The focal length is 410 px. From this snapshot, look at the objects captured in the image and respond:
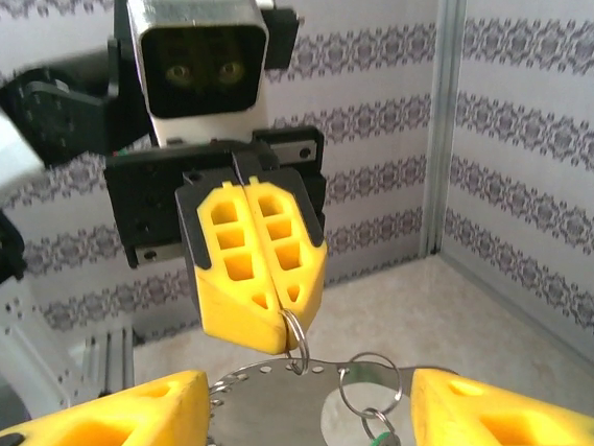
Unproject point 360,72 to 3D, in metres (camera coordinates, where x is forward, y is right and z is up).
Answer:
(0.795, 0.123, 0.290)

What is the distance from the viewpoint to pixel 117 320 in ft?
2.726

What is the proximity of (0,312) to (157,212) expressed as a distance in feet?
1.099

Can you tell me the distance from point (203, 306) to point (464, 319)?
29.58 inches

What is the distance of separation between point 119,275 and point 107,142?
2.000 feet

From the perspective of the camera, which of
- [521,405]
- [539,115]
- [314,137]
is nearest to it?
[521,405]

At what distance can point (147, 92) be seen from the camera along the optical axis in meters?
0.151

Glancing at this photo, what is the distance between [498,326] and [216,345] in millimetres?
540

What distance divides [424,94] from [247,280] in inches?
32.58

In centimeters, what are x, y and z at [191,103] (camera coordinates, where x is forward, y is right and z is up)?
(16.2, -4.1, 4.6)

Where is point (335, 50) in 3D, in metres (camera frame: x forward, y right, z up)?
(0.760, 0.071, 0.317)

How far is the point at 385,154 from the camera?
0.897 metres

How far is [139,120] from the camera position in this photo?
26.6cm

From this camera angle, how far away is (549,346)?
70.9cm

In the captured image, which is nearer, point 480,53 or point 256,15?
point 256,15

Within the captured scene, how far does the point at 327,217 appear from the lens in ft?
2.995

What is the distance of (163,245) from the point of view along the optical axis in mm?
202

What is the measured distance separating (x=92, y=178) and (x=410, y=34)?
0.644m

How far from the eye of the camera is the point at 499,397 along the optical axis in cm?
7.3

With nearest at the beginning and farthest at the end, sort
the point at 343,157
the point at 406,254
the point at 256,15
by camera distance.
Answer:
1. the point at 256,15
2. the point at 343,157
3. the point at 406,254

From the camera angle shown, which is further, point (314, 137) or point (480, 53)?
point (480, 53)

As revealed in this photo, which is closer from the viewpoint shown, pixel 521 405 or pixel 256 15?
pixel 521 405

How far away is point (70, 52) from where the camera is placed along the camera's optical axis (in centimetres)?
62.1
